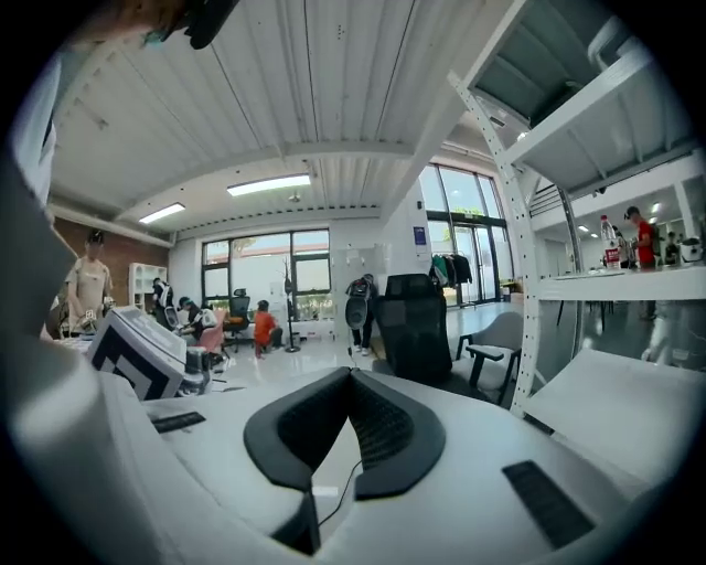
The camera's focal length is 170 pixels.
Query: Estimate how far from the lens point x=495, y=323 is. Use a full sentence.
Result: From where the picture was taken, point x=495, y=323 is about 3.3 feet away.
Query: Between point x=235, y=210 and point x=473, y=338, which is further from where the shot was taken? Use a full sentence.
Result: Of point x=473, y=338 and point x=235, y=210, the one with the larger depth is point x=235, y=210.
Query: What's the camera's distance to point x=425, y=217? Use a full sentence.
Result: The distance between the lens and point x=425, y=217 is 12.2 feet.
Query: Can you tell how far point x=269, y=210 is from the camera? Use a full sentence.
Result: The camera is separated from point x=269, y=210 by 10.5 feet.
